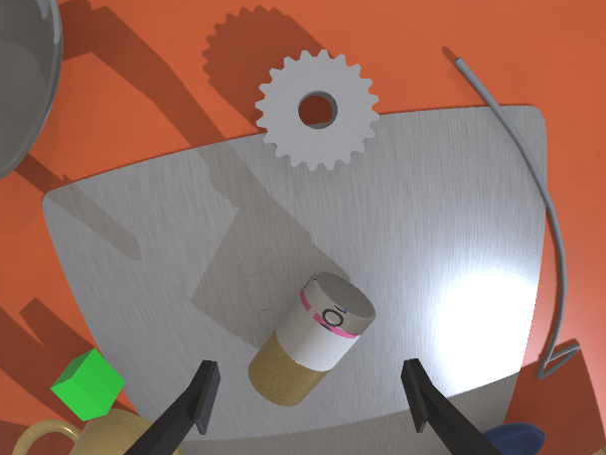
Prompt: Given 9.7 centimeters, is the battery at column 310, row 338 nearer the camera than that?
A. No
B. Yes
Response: A.

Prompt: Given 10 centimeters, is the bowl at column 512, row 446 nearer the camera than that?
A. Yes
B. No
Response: B.

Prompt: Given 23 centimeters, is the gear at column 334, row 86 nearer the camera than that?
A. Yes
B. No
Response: A.

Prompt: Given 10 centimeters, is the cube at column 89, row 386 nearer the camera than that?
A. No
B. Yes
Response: A.

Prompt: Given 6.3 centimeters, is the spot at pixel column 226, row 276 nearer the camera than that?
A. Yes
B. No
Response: B.

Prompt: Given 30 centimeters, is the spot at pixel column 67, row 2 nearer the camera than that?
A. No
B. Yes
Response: B.

